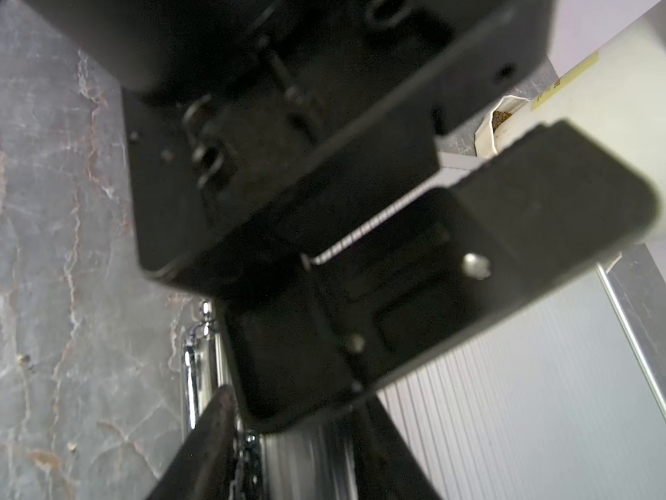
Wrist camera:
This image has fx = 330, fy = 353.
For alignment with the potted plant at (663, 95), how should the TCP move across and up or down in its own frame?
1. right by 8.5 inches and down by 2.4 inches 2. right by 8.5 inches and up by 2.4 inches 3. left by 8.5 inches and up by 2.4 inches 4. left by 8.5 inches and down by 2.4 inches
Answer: 2
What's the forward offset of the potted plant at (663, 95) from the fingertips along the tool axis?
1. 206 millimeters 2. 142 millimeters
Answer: 2
